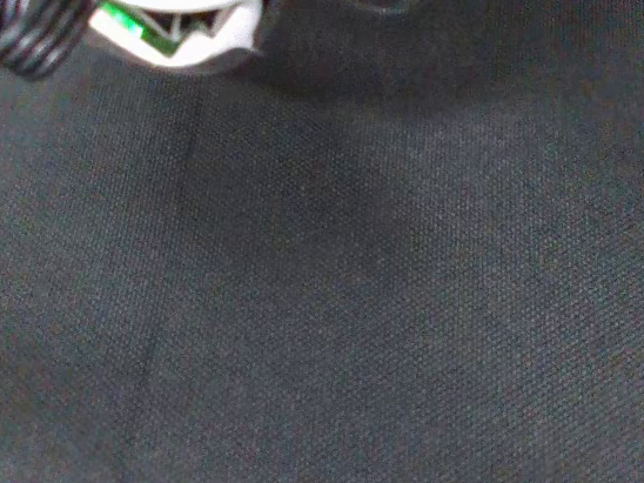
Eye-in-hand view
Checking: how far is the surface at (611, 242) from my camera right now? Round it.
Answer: That's 12 cm.
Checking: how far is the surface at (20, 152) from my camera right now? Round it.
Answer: That's 13 cm.
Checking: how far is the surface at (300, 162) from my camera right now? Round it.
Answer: That's 13 cm.
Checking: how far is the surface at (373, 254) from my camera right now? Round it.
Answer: That's 12 cm.
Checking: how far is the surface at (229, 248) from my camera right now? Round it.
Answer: That's 12 cm.
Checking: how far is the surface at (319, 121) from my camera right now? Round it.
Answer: That's 13 cm.
